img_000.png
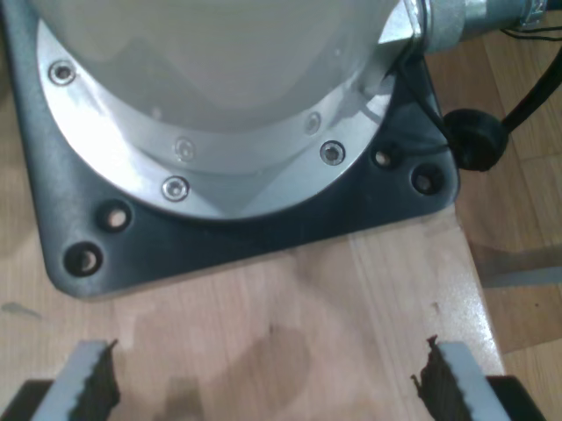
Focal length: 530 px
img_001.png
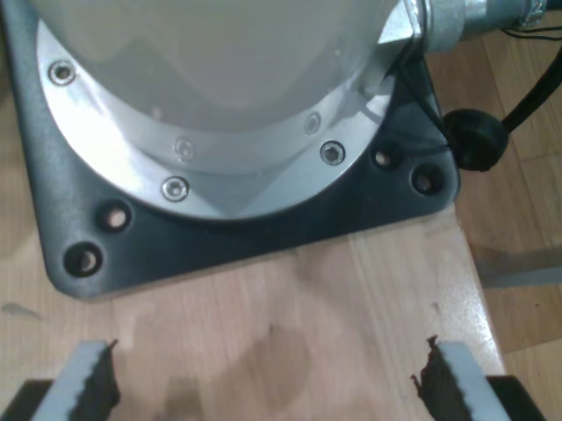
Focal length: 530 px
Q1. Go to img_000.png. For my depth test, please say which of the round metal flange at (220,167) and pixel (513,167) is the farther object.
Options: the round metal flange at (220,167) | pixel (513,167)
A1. pixel (513,167)

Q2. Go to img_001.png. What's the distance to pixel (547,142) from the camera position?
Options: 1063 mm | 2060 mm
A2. 1063 mm

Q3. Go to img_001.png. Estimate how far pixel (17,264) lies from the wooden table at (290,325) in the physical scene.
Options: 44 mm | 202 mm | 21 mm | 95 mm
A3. 95 mm

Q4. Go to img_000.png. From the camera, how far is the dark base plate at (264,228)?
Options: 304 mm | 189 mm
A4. 189 mm

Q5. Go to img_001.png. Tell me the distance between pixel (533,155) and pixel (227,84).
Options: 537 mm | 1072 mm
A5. 1072 mm

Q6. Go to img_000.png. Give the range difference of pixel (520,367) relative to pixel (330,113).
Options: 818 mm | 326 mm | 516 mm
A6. 818 mm

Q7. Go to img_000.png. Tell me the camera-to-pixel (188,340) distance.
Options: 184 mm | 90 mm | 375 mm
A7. 184 mm

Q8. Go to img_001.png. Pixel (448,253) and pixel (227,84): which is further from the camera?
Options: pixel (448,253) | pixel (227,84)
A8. pixel (448,253)

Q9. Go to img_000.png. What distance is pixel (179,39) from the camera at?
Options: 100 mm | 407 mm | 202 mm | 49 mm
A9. 100 mm

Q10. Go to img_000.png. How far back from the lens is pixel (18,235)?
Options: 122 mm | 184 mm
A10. 184 mm

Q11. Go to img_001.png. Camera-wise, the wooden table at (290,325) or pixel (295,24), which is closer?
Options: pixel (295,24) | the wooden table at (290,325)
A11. pixel (295,24)

